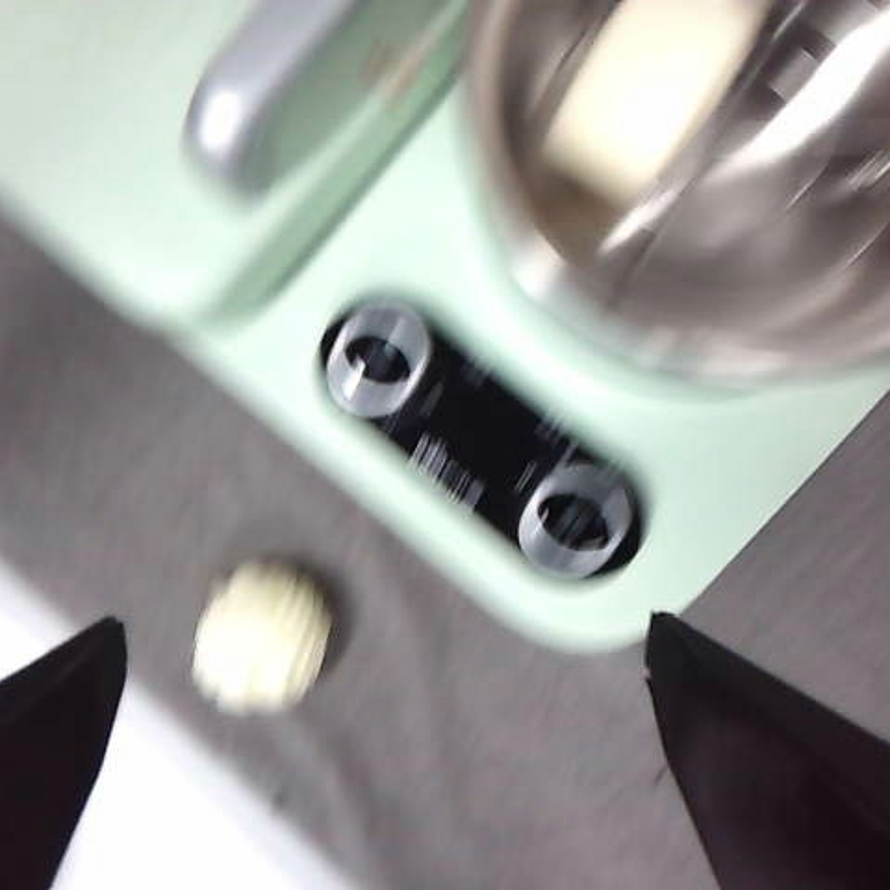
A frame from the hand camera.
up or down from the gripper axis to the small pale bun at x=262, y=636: Down
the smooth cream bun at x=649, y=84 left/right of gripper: Right
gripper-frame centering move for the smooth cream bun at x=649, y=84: Right: 7.1 centimetres and up: 8.0 centimetres
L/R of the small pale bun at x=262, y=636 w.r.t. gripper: Left
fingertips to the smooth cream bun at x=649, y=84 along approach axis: 14.3 centimetres
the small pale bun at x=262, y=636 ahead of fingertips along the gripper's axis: 18.3 centimetres
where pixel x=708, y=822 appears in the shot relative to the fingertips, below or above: Below
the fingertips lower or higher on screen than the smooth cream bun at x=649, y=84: Lower
